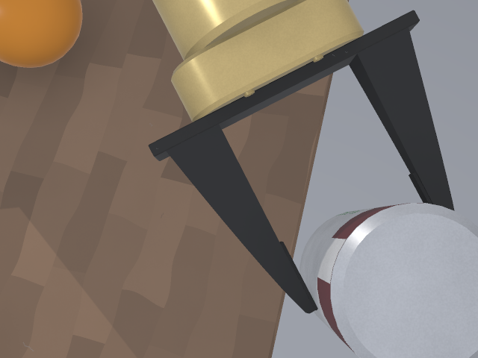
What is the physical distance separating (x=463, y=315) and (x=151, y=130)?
25.5cm

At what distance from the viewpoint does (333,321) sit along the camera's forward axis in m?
0.269

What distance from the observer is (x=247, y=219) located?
1.029 ft

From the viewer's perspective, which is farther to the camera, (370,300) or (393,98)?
(393,98)

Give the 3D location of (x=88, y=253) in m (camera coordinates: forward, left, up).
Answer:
(0.422, 0.090, -0.045)

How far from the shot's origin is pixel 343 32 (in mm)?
307

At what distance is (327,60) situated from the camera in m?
0.314

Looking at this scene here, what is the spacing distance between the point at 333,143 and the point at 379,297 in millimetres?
1043

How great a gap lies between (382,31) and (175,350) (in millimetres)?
210

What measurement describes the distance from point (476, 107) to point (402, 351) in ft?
3.791

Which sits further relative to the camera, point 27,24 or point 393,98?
point 27,24

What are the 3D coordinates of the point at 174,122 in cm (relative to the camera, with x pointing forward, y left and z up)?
(45.9, 4.2, 3.7)

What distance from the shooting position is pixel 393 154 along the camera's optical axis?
4.209 ft

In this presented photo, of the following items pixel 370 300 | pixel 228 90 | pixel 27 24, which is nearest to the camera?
pixel 370 300

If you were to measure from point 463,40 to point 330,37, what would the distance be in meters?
1.173

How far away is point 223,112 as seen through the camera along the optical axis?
31.2 centimetres

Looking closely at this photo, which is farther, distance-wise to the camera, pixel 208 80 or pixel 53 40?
pixel 53 40

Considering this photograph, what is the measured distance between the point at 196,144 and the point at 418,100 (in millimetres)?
102

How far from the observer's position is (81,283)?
415 millimetres

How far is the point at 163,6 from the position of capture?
31.4cm

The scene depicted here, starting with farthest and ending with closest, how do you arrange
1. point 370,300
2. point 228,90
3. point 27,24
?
point 27,24 > point 228,90 > point 370,300

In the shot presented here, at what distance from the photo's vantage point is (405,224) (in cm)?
26.0

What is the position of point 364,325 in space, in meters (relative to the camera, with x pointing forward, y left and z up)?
(0.257, -0.046, -0.053)
